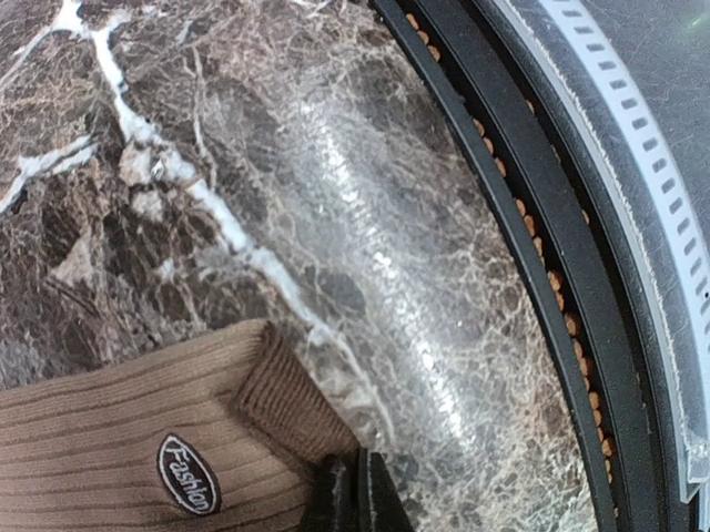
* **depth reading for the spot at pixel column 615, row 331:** 0.121 m
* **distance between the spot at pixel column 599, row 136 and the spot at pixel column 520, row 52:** 0.049 m
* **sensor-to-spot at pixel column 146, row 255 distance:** 0.097 m
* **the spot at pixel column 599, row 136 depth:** 0.130 m
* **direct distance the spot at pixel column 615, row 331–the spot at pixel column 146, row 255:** 0.165 m
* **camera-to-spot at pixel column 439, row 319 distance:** 0.109 m
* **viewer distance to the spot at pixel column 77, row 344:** 0.089 m
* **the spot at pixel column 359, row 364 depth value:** 0.103 m
